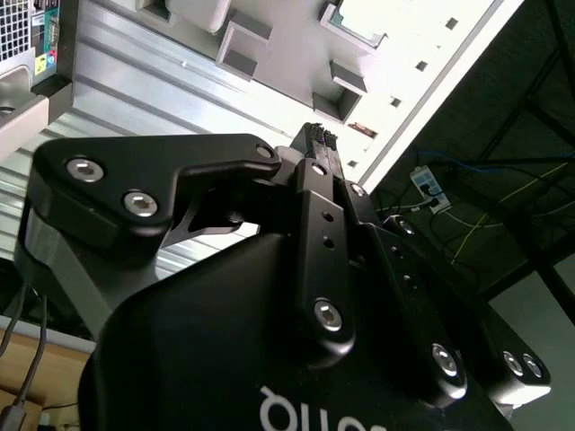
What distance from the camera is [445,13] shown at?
0.301m

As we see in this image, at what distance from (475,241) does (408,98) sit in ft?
4.563

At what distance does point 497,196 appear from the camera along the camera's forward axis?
1373mm

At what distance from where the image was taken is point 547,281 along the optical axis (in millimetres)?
1157

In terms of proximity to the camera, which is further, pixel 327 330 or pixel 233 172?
pixel 233 172

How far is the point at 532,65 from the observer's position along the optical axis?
107.4cm

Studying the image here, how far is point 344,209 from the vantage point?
12.7 centimetres

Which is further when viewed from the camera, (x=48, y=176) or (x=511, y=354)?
(x=511, y=354)

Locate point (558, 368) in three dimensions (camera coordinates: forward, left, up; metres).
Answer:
(1.377, -1.068, -0.605)

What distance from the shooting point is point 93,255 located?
74 millimetres

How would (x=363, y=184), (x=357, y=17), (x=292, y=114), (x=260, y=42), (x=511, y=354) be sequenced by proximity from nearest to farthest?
(x=511, y=354) < (x=357, y=17) < (x=260, y=42) < (x=292, y=114) < (x=363, y=184)

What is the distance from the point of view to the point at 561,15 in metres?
0.994

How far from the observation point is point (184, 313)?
0.210 ft

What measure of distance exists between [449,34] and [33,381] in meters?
1.331

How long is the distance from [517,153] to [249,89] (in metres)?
1.257

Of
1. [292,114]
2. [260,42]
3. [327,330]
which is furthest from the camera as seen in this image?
[292,114]

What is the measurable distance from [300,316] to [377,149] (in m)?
0.344

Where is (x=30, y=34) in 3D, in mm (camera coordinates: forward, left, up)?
(272, 197, 139)

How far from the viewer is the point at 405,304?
0.085 meters

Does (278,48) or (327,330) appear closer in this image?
(327,330)

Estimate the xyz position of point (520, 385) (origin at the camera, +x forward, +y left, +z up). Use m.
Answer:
(0.087, -0.058, -0.042)

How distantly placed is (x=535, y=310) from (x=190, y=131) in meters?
1.717

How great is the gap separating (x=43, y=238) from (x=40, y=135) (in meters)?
0.391
